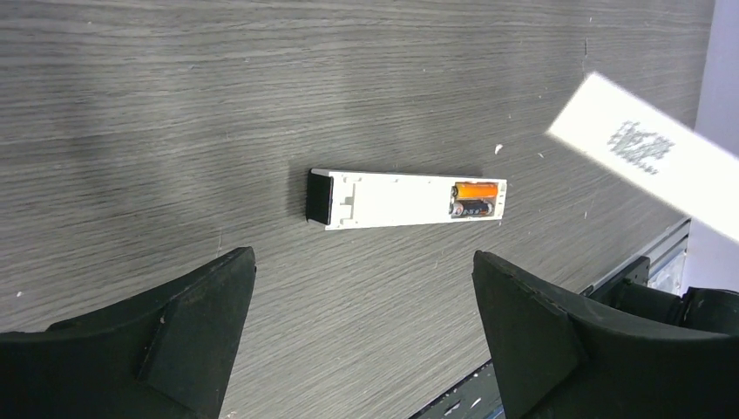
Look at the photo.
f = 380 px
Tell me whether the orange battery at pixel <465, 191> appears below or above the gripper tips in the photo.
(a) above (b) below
a

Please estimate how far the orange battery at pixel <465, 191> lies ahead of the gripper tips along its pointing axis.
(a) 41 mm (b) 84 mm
b

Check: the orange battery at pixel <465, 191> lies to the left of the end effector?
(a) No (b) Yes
a

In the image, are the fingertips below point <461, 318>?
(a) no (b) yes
a

